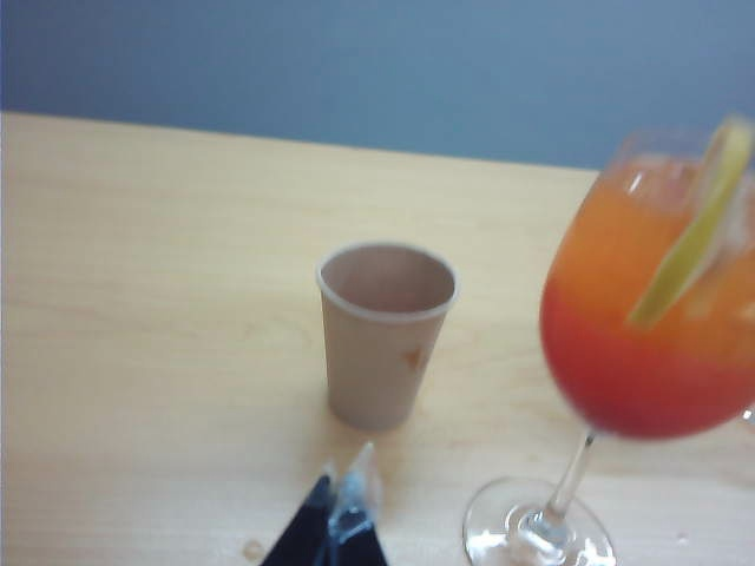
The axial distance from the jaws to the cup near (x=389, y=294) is 0.213 metres.
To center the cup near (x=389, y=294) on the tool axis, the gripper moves 0.009 metres right and 0.081 metres down.
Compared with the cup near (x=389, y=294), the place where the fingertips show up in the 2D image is lower.
